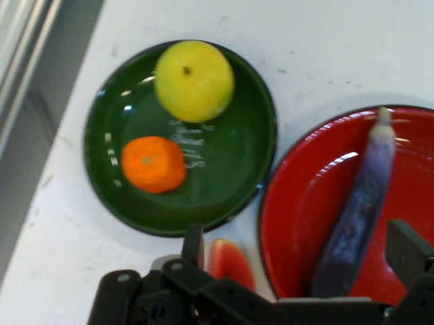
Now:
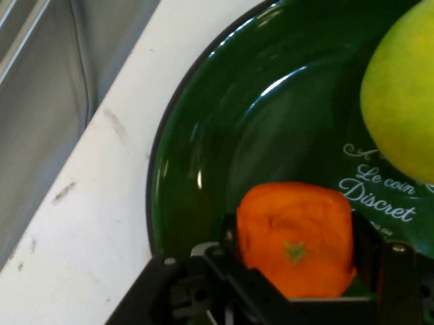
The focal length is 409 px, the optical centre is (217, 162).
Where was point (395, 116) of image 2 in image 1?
[163, 96]
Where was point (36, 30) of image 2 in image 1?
[18, 114]
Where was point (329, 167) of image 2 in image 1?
[165, 132]
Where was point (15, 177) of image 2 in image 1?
[18, 222]
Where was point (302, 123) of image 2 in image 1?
[150, 116]
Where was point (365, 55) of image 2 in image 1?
hidden
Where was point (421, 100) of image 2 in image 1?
[166, 88]
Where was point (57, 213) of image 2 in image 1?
[45, 193]
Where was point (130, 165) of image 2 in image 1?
[77, 159]
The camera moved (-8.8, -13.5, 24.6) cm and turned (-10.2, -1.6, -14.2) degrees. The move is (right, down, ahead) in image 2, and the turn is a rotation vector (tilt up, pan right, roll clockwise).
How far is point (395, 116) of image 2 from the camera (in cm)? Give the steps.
Same point in image 1: (163, 96)
Lens distortion: small
With the camera's turn undone = (163, 96) rotated by (10.2, 1.6, 14.2) degrees = (200, 9)
Disparity in x = 200 - 395 = -195 px
Pixels from centre = 200 - 217 = -17 px
Depth = (focal length * move right - pixels from centre * move ahead) / disparity = (409 * (-8.8) - (-17) * 24.6) / (-195) = (-3599.2 - (-418.2)) / (-195) = -3181 / (-195) = 16.3 cm
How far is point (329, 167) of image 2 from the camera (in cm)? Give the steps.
Same point in image 1: (165, 132)
Lens distortion: small
With the camera's turn undone = (165, 132) rotated by (10.2, 1.6, 14.2) degrees = (193, 47)
Disparity in x = 193 - 329 = -136 px
Pixels from centre = 193 - 217 = -24 px
Depth = (focal length * move right - pixels from centre * move ahead) / disparity = (409 * (-8.8) - (-24) * 24.6) / (-136) = (-3599.2 - (-590.4)) / (-136) = -3008.8 / (-136) = 22.1 cm
